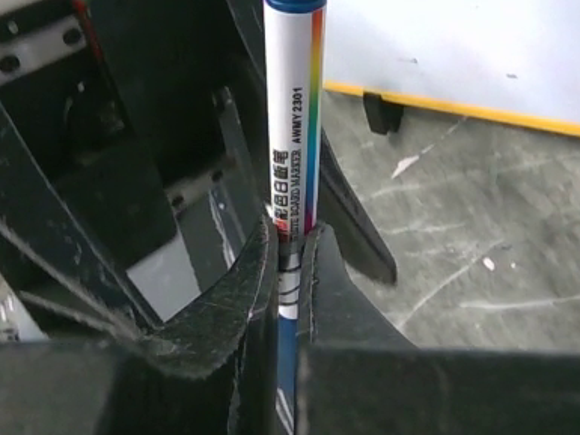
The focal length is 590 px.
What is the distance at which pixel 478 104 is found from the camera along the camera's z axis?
1.072 ft

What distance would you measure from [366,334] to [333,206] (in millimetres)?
113

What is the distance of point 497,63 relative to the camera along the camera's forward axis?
0.303 meters

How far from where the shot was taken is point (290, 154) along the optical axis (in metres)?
0.119

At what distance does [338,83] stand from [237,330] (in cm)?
34.3

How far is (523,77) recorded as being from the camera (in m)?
0.297

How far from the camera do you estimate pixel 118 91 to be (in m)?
0.184

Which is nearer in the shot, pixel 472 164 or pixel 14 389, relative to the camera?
pixel 14 389

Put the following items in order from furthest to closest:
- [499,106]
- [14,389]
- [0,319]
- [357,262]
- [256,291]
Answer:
[0,319]
[499,106]
[357,262]
[256,291]
[14,389]

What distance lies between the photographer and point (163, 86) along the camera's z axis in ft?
0.635

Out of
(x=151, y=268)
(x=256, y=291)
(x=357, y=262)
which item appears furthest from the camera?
(x=151, y=268)

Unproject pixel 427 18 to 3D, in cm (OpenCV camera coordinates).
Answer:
(7.7, -11.2, 32.2)

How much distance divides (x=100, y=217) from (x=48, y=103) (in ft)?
0.140

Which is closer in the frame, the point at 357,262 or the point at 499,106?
the point at 357,262

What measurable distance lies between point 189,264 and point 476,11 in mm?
358

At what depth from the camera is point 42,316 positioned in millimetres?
201

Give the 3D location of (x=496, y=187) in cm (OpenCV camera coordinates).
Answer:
(12.4, -1.8, 35.0)

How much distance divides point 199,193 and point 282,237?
10.5cm

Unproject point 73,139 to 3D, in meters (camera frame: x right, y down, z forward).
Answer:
(-0.070, -0.025, 0.192)

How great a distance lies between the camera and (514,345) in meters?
0.342

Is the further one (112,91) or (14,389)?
(112,91)

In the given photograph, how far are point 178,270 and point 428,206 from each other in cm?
27.4

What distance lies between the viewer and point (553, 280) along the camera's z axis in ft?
1.071
